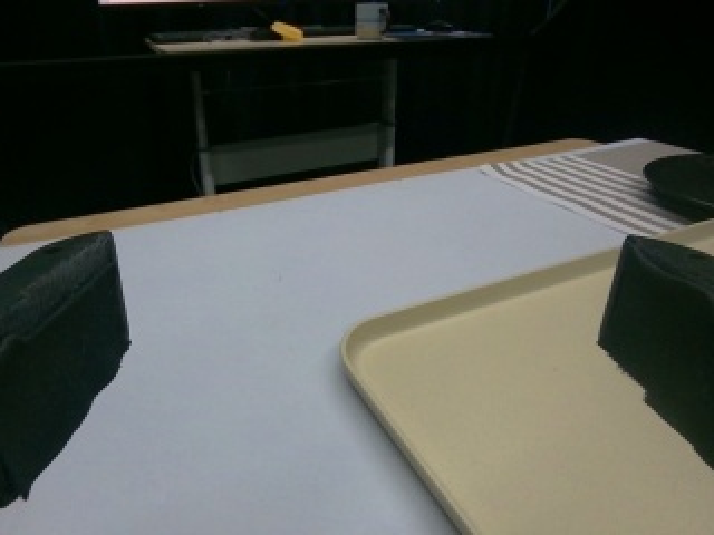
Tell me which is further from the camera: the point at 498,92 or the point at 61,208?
the point at 498,92

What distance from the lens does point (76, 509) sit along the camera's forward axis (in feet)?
0.610

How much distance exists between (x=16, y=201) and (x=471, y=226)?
1699 millimetres

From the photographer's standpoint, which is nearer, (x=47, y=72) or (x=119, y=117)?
(x=47, y=72)

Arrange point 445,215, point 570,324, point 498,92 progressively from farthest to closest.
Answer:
point 498,92
point 445,215
point 570,324

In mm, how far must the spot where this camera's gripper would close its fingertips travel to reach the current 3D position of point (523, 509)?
145

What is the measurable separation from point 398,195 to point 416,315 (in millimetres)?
234

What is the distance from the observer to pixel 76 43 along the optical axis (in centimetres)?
129.6

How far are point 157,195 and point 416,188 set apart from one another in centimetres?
144.5

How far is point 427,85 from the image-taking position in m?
1.912

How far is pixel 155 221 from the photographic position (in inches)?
18.61

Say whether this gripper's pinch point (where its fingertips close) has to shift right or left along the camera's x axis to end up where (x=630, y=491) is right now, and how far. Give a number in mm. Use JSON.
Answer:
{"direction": "right", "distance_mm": 111}

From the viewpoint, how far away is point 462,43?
132.7 centimetres

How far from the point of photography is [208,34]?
137.2 cm

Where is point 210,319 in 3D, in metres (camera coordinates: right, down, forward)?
(-0.093, 0.033, 0.304)

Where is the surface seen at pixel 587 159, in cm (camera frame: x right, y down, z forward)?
(28.9, -13.6, 62.2)

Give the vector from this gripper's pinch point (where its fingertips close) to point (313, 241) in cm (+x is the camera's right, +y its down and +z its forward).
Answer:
(-3.6, -1.7, 29.9)

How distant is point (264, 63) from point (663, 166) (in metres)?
0.921

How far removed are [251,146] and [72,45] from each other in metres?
0.643

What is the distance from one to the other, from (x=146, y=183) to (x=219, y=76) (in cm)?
45.9

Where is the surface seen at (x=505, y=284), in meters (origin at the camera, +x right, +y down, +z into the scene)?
(0.097, 0.011, 0.324)

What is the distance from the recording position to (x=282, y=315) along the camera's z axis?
0.311 m

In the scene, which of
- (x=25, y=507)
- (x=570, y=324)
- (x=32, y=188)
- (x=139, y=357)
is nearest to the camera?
(x=25, y=507)

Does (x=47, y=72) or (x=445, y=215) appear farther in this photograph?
(x=47, y=72)

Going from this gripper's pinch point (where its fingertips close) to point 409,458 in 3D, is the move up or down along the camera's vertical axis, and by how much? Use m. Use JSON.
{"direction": "down", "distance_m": 0.085}

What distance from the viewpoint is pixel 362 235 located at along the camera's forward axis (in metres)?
0.420

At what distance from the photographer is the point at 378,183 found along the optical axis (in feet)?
1.771
